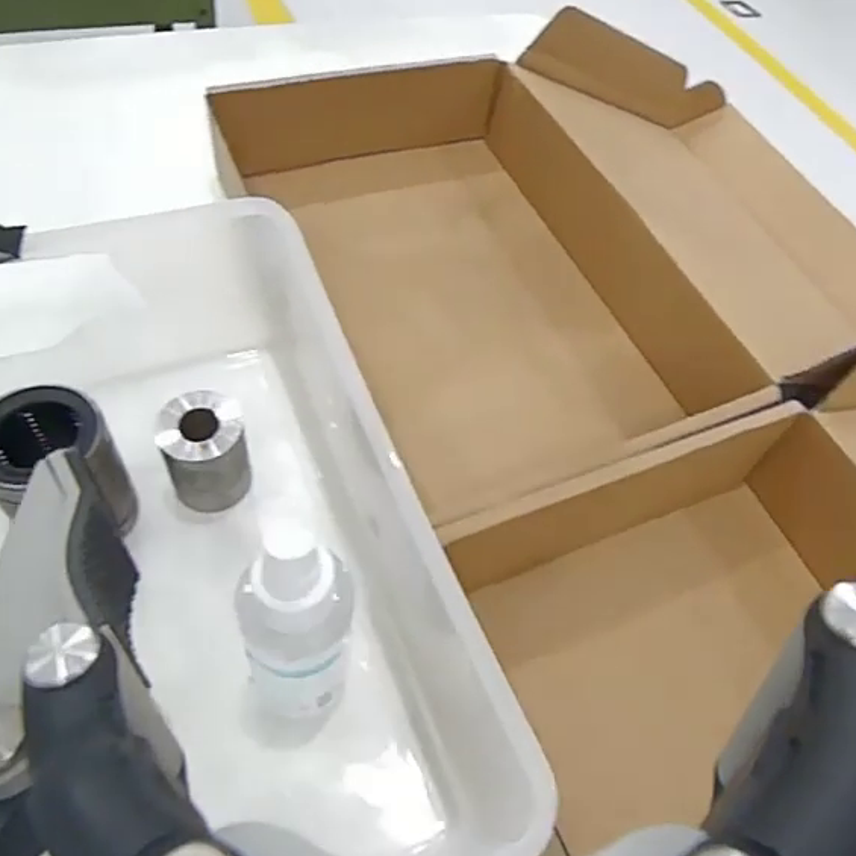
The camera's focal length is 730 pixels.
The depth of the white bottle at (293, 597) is 22.6 centimetres.
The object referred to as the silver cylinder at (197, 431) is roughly 5.9 centimetres long.
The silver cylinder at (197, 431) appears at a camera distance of 33.8 centimetres.
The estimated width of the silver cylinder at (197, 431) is 3.6 centimetres.
